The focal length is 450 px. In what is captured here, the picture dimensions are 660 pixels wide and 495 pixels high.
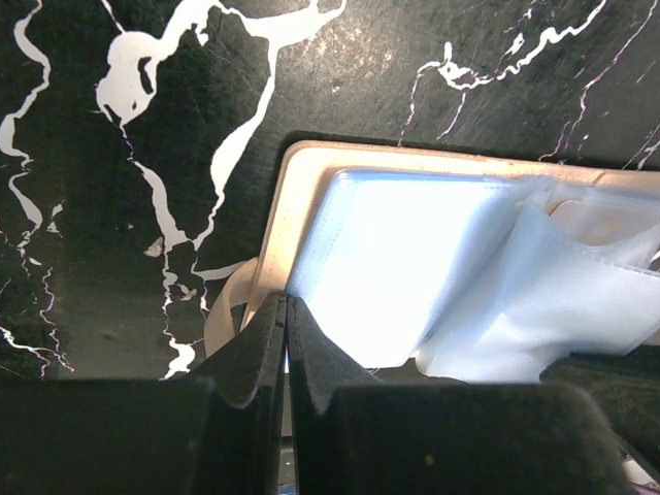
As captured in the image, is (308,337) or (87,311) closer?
(308,337)

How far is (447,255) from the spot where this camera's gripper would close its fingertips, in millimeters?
56

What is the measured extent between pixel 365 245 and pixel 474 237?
37 mm

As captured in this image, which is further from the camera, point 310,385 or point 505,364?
point 505,364

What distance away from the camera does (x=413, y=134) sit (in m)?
0.12

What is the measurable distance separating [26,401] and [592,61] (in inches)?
5.47

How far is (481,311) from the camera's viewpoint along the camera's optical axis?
15.7 centimetres

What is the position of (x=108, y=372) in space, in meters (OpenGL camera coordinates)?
(-0.082, -0.047, -0.158)

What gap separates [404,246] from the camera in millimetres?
143

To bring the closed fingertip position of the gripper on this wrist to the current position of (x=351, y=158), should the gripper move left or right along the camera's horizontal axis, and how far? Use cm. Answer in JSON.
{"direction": "right", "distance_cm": 2.0}

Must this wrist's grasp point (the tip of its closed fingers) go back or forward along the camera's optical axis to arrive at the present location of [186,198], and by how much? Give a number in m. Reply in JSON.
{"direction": "back", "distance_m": 0.035}

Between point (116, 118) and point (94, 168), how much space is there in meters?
0.01

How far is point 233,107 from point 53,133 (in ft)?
0.13

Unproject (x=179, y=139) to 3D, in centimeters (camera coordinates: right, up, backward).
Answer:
(-3.5, 2.5, -10.2)

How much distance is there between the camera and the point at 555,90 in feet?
0.40

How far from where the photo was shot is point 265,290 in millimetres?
142

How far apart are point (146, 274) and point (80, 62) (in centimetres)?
6.4

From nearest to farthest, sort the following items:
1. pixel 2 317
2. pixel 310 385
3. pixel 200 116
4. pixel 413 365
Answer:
pixel 310 385 → pixel 200 116 → pixel 2 317 → pixel 413 365

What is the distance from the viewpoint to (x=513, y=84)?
117 mm

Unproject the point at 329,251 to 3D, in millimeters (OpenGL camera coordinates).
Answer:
(0, -1, -136)

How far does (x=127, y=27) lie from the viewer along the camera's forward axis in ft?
0.27

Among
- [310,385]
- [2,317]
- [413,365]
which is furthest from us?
[413,365]

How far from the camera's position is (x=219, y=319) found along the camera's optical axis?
0.14m

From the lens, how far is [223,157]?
0.11 metres

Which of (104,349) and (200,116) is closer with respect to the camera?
(200,116)

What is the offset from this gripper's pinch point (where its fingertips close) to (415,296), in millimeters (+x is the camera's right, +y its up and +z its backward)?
(45, 2, -14)

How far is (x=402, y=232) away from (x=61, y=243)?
97 mm
